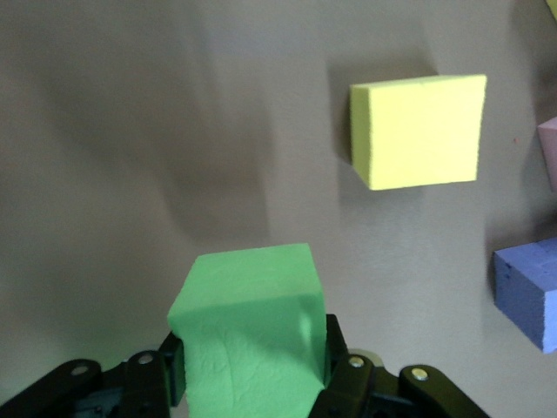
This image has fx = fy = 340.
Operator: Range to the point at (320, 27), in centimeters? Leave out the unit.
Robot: 22.3
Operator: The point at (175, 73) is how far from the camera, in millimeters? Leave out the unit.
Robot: 232
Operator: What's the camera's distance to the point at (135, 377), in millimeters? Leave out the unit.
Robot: 105
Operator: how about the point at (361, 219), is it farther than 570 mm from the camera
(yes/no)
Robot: No.
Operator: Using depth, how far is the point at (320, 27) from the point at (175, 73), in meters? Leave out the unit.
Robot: 0.103
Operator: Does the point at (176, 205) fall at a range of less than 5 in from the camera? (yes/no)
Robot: No.
